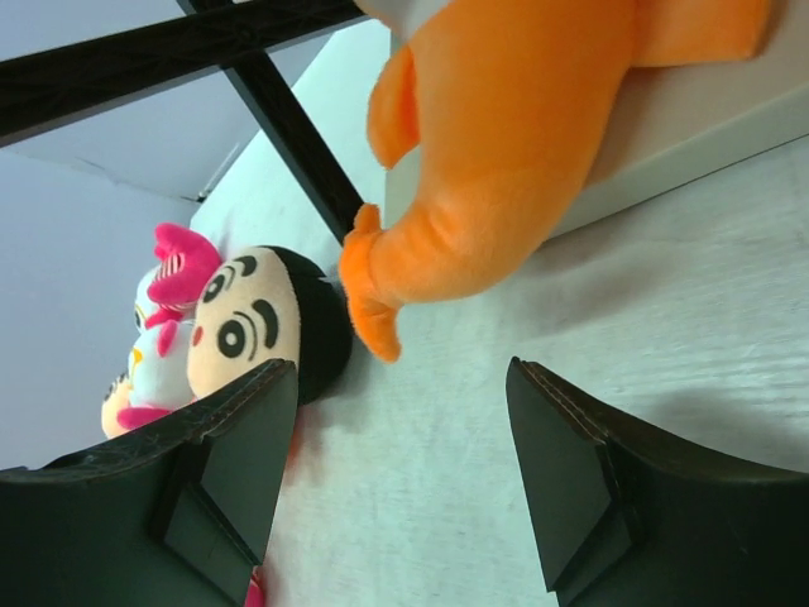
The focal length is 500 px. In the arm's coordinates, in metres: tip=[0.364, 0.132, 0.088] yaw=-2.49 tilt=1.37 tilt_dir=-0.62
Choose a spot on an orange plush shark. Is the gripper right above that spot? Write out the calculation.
Orange plush shark: at (503, 87)
Going straight down, the gripper lands at: (566, 391)
Error right in the picture ≈ 0.047 m (measured in the arm's xy plane; from this camera angle, the point appears left of the landing spot)
Error up in the picture ≈ 0.073 m
Picture right, in the arm's axes = (cos(yaw), sin(yaw)) = (cos(-2.49), sin(-2.49)) = (-0.795, -0.606)
Picture up, in the arm's axes = (-sin(yaw), cos(yaw)) = (0.606, -0.795)
Move = error right × picture right + error up × picture up = 0.047 × (-0.795, -0.606) + 0.073 × (0.606, -0.795) = (0.007, -0.087) m
Target = tip + move = (0.364, 0.132) + (0.007, -0.087) = (0.371, 0.045) m
Distance to move = √(0.007² + (-0.087)²) = 0.087 m
Lined up (within 0.02 m)? 0.087 ≥ 0.02, so no
